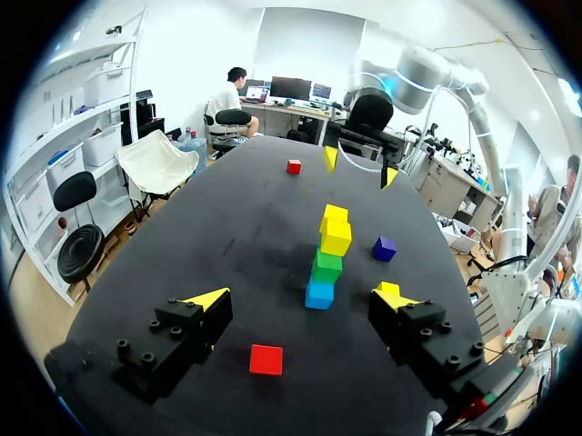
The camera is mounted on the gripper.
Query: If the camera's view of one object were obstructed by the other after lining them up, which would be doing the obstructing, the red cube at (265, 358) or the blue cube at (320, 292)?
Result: the red cube
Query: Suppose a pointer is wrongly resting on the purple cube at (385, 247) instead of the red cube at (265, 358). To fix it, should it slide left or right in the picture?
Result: left
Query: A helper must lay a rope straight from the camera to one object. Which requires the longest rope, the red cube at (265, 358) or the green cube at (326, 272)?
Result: the green cube
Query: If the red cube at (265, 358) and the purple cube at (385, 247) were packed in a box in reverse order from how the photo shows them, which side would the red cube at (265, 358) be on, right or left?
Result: right
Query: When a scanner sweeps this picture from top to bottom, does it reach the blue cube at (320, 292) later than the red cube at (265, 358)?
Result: no
